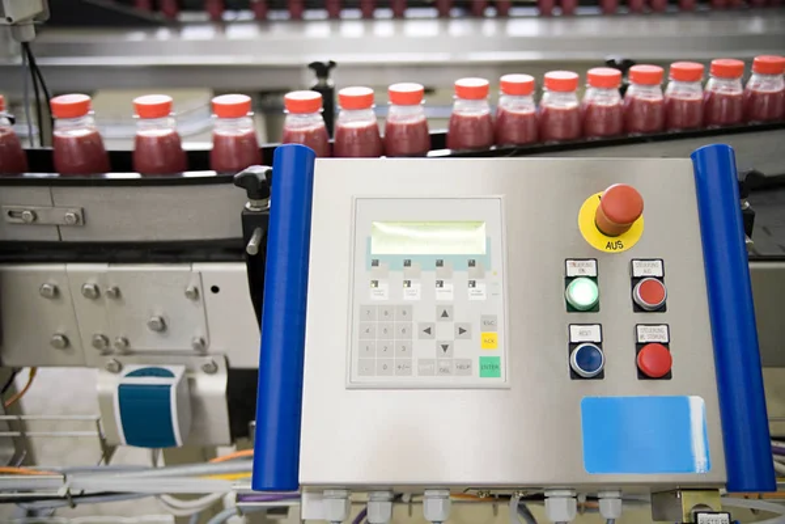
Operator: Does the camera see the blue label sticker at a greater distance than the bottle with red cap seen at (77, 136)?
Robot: No.
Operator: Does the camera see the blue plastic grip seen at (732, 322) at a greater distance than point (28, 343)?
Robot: No.
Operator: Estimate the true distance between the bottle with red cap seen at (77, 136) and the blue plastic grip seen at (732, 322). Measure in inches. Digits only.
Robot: 32.4
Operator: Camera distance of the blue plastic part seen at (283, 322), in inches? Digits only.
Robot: 42.2
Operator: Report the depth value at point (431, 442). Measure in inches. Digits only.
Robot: 41.2
